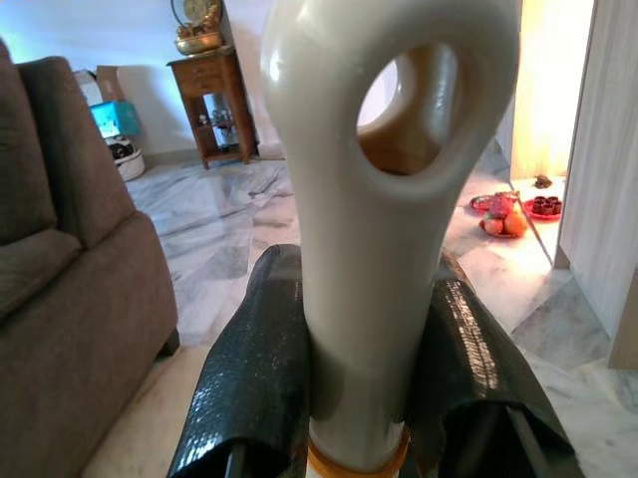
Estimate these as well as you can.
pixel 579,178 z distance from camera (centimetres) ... 104.1
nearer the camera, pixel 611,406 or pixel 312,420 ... pixel 312,420
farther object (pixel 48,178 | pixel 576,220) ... pixel 576,220
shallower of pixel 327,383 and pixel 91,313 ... pixel 327,383
